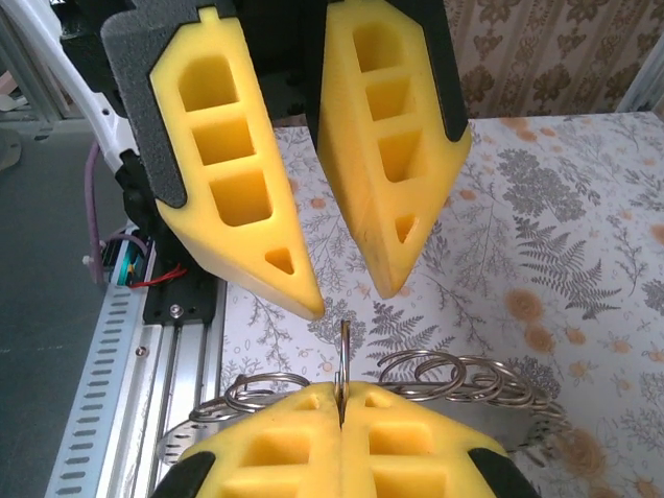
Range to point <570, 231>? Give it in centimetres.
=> Approximately 51.1 cm
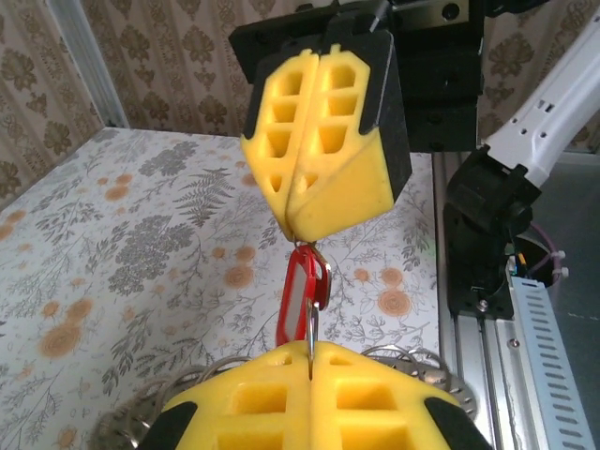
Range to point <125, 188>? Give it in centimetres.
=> Approximately 64.2 cm
